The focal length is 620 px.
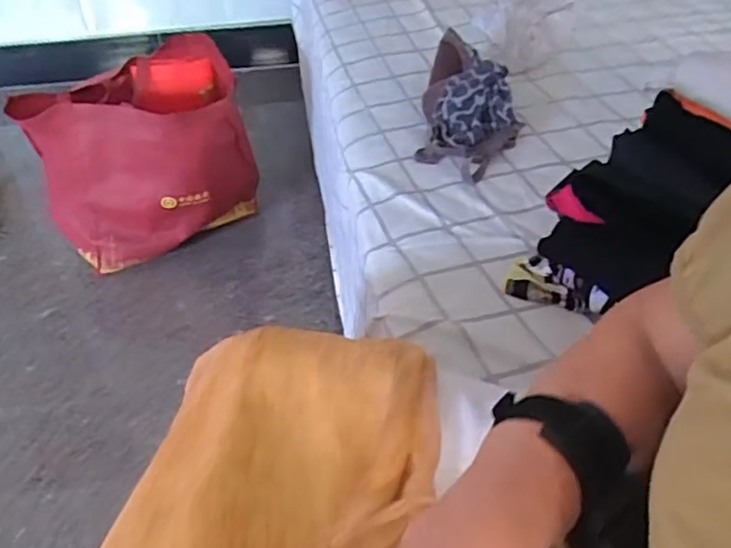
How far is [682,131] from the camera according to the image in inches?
24.13

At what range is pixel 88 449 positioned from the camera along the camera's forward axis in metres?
0.94

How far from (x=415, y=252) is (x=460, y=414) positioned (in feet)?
0.94

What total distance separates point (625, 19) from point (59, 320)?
1.19m

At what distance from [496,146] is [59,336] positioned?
2.797ft

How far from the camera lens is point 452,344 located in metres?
0.60

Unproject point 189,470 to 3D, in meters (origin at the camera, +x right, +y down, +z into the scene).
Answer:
(-0.119, 0.132, 0.410)

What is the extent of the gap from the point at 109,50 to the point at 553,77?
1.55 meters

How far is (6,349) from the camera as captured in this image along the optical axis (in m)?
1.10

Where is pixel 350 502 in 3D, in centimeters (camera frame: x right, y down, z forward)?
(-1.0, 14.2, 39.0)

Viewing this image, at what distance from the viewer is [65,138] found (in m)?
1.16

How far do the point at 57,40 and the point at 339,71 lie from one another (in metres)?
1.48

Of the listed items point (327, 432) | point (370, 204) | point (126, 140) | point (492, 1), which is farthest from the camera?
point (492, 1)

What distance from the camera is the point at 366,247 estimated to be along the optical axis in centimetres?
70.4

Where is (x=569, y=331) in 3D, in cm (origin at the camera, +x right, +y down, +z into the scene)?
(19.2, 5.4, 60.8)

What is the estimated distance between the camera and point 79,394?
1.02 m

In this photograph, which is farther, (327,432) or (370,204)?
(370,204)

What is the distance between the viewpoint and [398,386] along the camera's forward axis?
44.0 centimetres

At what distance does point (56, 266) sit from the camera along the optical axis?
1.26 metres

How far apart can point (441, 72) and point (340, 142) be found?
0.18 meters

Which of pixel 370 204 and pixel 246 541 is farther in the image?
pixel 370 204

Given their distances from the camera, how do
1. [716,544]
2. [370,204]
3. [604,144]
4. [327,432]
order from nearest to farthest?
[716,544]
[327,432]
[370,204]
[604,144]

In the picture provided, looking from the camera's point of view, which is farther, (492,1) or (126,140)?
(492,1)
